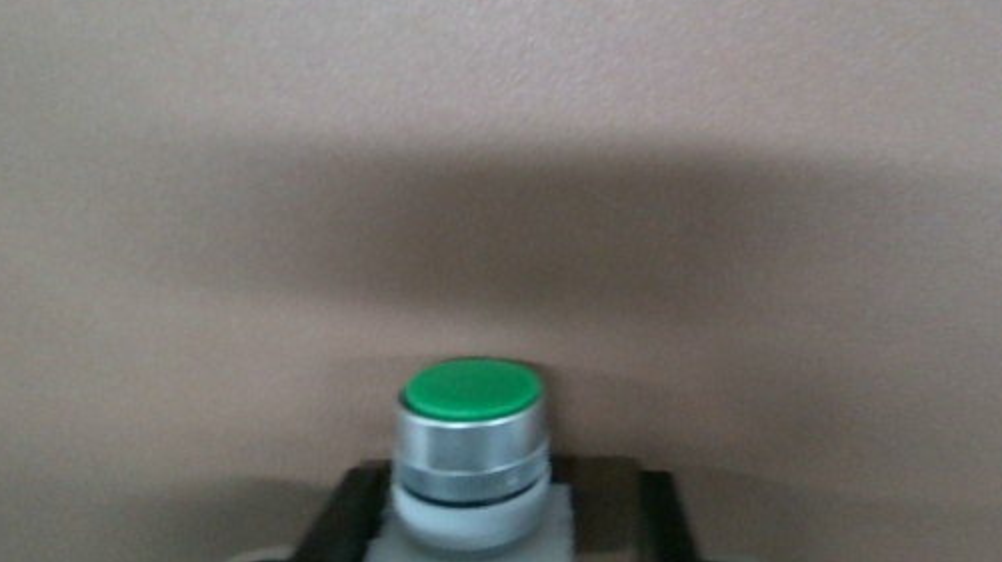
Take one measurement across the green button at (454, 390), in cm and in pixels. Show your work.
Real size ≈ 2.3 cm
Edges: (403, 390), (539, 390)
Apparent size = 539 - 403 = 136 px
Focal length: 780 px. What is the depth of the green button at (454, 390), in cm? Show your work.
Depth = focal length × real size / apparent size = 780 × 2.3 / 136 = 13.2 cm
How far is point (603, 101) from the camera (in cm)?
14.2
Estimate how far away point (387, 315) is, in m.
0.15
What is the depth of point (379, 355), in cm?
15.1
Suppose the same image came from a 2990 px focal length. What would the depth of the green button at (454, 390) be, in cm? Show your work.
Depth = focal length × real size / apparent size = 2990 × 2.3 / 136 = 50.6 cm
